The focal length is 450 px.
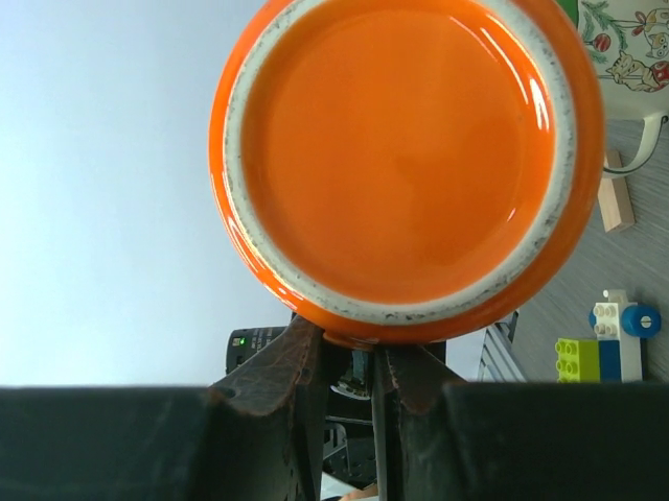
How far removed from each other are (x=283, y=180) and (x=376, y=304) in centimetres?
3.2

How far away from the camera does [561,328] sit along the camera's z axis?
0.512 meters

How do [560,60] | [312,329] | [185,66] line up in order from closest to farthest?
1. [560,60]
2. [312,329]
3. [185,66]

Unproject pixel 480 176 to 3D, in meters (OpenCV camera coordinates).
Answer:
(0.030, -0.015, 0.090)

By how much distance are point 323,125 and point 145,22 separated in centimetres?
56.0

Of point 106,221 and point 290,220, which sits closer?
point 290,220

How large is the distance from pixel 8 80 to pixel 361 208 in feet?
2.140

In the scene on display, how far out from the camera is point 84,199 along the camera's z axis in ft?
2.052

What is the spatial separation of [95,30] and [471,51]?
1.962ft

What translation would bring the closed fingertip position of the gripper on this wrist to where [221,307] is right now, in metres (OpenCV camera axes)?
(-0.175, 0.066, 0.542)

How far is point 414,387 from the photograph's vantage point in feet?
0.250

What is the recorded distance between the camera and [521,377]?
0.618m

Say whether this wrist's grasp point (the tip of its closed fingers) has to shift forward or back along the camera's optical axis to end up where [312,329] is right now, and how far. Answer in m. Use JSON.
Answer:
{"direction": "back", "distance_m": 0.038}

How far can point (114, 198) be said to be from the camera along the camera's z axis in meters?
0.627

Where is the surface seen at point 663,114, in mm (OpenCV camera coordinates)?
(255, -106, 334)

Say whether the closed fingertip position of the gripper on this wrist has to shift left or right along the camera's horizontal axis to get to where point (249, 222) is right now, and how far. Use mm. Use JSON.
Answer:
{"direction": "left", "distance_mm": 23}

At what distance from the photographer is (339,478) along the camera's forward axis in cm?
34.2

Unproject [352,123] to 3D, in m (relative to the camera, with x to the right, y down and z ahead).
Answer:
(0.004, -0.026, 0.092)

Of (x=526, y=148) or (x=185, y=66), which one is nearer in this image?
(x=526, y=148)

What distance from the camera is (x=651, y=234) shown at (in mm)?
367

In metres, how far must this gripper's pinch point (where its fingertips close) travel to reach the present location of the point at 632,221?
0.358

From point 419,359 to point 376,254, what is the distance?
2.3 cm

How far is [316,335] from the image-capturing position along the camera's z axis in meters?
0.107

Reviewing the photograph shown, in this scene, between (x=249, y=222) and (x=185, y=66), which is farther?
(x=185, y=66)

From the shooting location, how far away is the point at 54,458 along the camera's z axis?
32 mm

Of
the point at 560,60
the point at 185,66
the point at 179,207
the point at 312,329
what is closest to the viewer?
the point at 560,60

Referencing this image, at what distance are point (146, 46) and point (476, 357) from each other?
676mm
